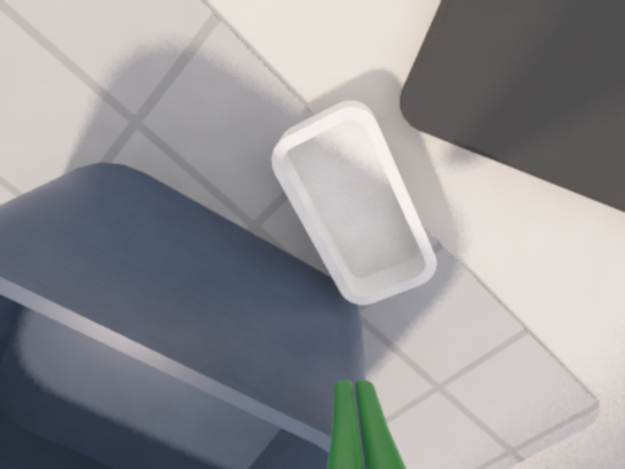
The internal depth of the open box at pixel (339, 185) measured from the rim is 1.4 centimetres.
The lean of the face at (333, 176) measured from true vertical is 90°.
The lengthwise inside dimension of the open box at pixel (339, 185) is 6.4 centimetres.
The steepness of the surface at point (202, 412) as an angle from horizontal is 0°.
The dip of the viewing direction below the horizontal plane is 65°.
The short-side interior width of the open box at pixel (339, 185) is 3.0 centimetres.
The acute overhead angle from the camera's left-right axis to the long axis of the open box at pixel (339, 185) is 63°.
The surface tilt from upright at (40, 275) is 0°.
